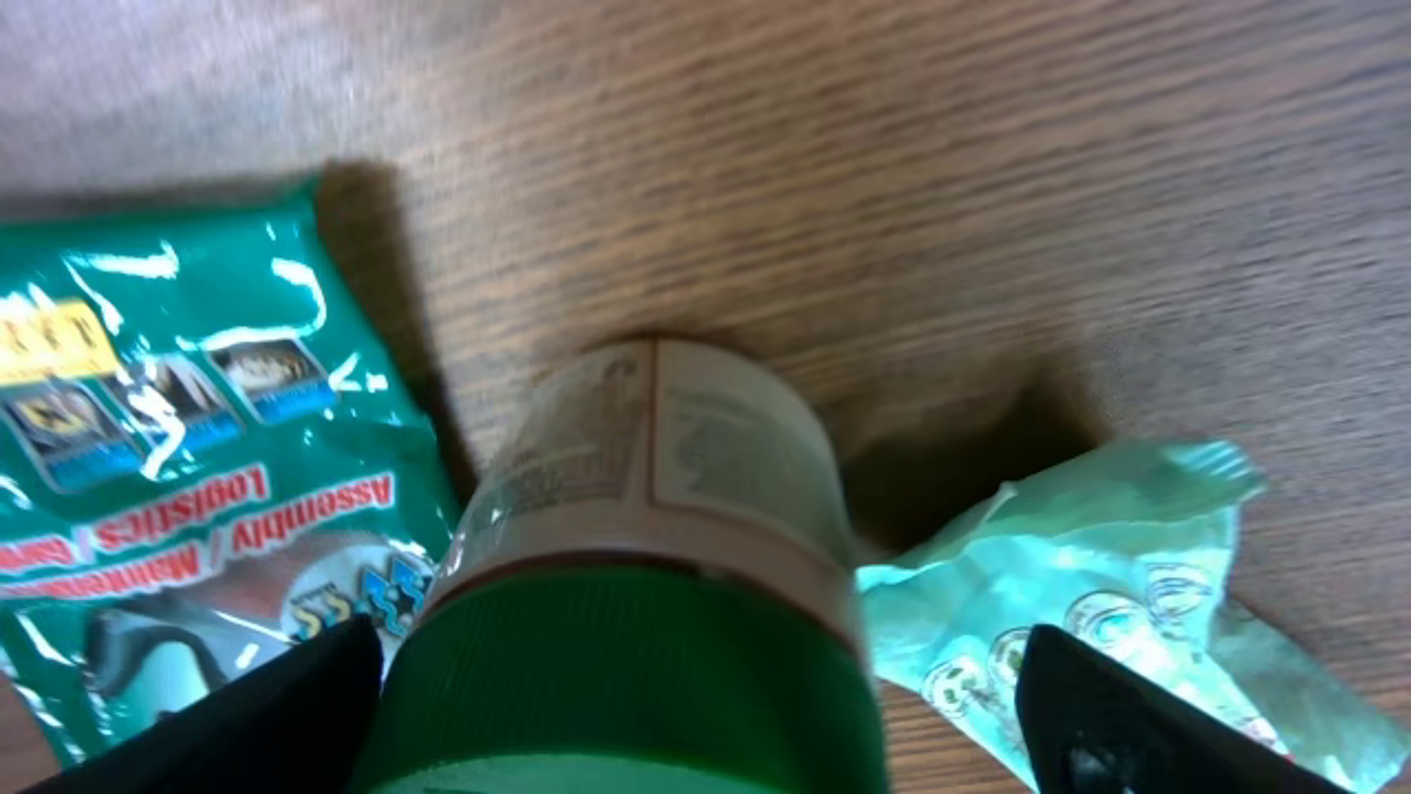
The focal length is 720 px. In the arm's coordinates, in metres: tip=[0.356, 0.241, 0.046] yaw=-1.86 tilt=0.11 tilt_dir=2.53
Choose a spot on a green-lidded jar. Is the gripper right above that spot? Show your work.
Green-lidded jar: at (629, 660)
Spot straight below the gripper: (710, 417)
Offset right in the image ≈ -0.006 m
Offset up in the image ≈ 0.020 m (measured in the arm's xy plane; from this camera angle, the point appears below the landing spot)
Image right, in the arm's axes = (cos(yaw), sin(yaw)) = (cos(-1.86), sin(-1.86)) = (-0.285, -0.958)
Image up, in the arm's axes = (-sin(yaw), cos(yaw)) = (0.958, -0.285)
Move = offset right × image right + offset up × image up = -0.006 × (-0.285, -0.958) + 0.020 × (0.958, -0.285) = (0.021, 0.000) m
Goal = tip + move = (0.356, 0.241) + (0.021, 0.000) = (0.377, 0.241) m
Length of the move = √(0.021² + 0.000²) = 0.021 m
Lined up (within 0.02 m)? 0.021 ≥ 0.02, so no
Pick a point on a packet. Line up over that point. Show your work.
Packet: at (228, 506)
Spot straight below the gripper: (710, 417)
Offset right in the image ≈ -0.092 m
Offset up in the image ≈ -0.011 m
Image right, in the arm's axes = (cos(yaw), sin(yaw)) = (cos(-1.86), sin(-1.86)) = (-0.285, -0.958)
Image up, in the arm's axes = (-sin(yaw), cos(yaw)) = (0.958, -0.285)
Move = offset right × image right + offset up × image up = -0.092 × (-0.285, -0.958) + (-0.011) × (0.958, -0.285) = (0.016, 0.091) m
Goal = tip + move = (0.356, 0.241) + (0.016, 0.091) = (0.372, 0.332) m
Length of the move = √(0.016² + 0.091²) = 0.092 m
Lined up already (within 0.02 m)? 0.092 ≥ 0.02, so no
